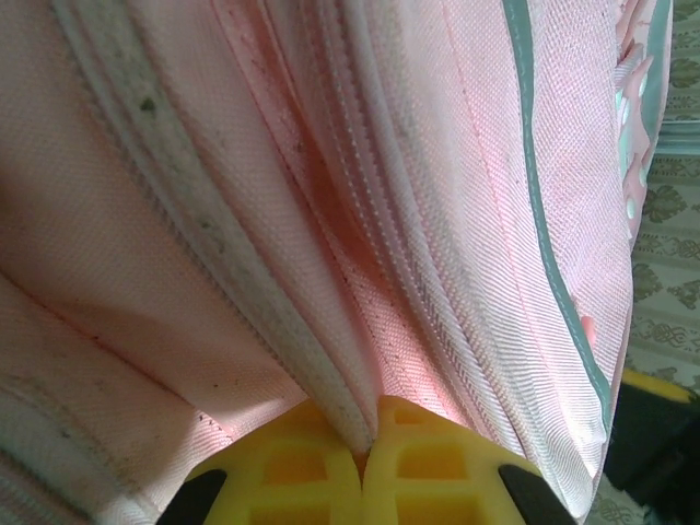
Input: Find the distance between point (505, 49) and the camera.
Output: 9.8 cm
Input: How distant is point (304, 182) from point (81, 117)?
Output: 3.5 cm
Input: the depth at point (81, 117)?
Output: 6.2 cm
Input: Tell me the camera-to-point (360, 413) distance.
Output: 7.8 cm
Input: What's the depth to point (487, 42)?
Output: 9.2 cm
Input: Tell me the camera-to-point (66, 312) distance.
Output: 7.9 cm
